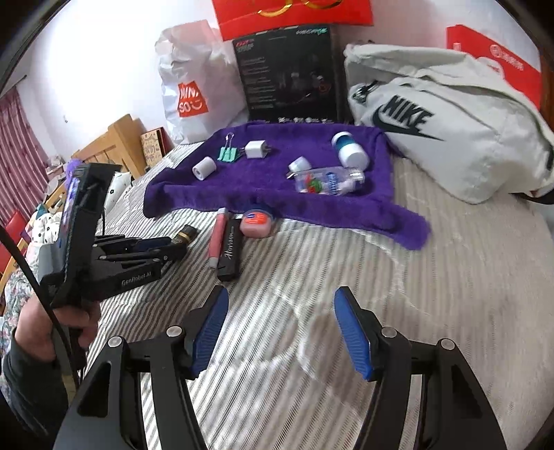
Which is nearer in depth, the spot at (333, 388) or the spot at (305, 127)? the spot at (333, 388)
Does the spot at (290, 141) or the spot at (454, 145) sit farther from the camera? the spot at (290, 141)
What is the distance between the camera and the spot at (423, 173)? approx. 26.5cm
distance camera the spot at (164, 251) approx. 20.5cm
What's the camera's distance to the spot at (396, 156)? approx. 30.2cm
